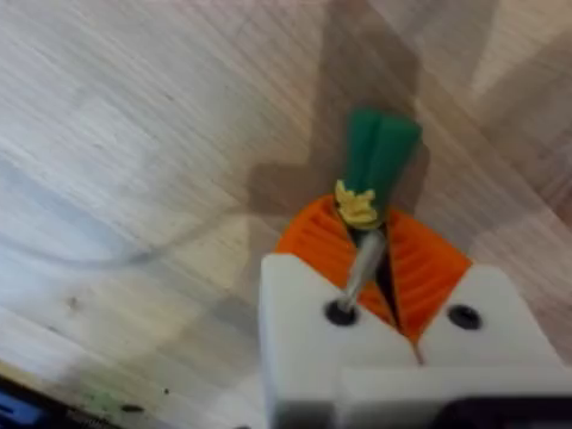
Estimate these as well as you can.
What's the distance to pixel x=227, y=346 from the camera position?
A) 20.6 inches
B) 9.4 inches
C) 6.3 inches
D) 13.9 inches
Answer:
B
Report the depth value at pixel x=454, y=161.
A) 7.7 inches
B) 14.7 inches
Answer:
A
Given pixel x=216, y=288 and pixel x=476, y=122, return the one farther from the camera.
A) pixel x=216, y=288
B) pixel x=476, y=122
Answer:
A
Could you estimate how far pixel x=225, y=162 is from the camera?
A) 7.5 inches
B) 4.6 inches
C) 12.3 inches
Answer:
A
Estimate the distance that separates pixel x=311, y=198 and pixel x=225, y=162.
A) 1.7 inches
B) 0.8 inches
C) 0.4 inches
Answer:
A
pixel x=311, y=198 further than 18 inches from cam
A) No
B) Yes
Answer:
A
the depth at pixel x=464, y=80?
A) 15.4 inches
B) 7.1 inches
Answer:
B
